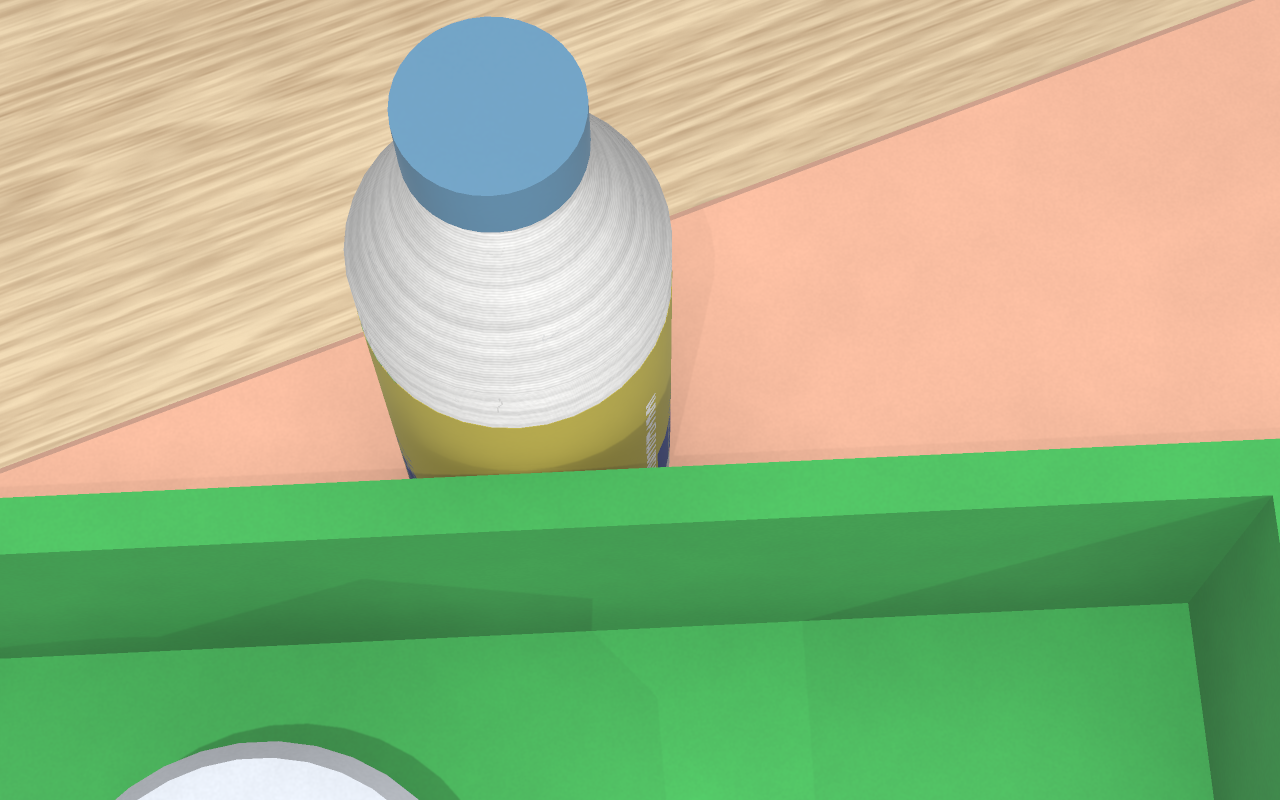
What's the 3D distance the spot at pixel 9,92 to the bottle at 512,265?
Answer: ~42.0 inches
At what distance from the camera does the bottle at 512,265 appear?
Answer: ~14.5 inches
Tell me which of the spot at pixel 9,92 and the spot at pixel 50,489 sits nearer to the lens.
Answer: the spot at pixel 50,489
Find the distance between the spot at pixel 942,462 and the camera.
Answer: ~16.7 inches
How far from the camera would you say the spot at pixel 661,599 is?
Answer: ~18.4 inches
